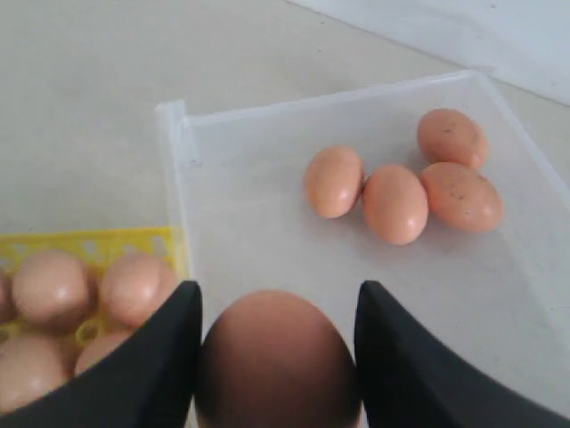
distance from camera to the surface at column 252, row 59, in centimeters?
Looks like 45.0 cm.
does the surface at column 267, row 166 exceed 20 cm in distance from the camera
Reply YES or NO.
YES
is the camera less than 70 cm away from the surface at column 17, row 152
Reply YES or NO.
YES
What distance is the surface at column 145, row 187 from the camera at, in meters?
0.364 m from the camera.
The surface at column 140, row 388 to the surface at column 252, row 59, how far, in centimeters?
Around 41.6 cm, point to point.
